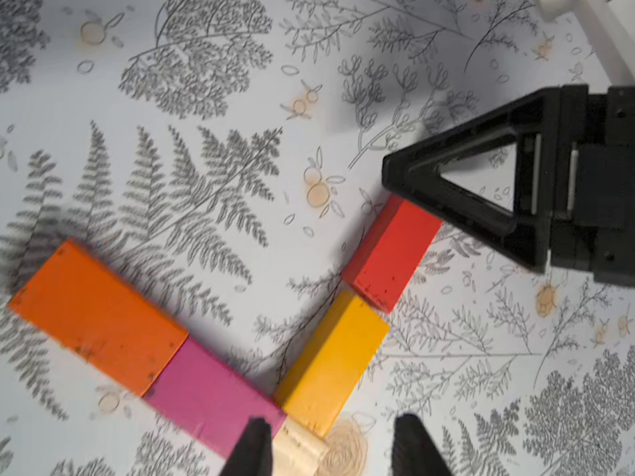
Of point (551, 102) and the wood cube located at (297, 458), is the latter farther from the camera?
yes

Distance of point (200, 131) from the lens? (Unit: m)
0.205m

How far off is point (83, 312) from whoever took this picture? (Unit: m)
0.179m

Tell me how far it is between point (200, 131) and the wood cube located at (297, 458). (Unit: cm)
15.0cm

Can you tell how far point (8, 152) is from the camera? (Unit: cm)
17.5cm

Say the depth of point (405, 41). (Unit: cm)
24.8cm

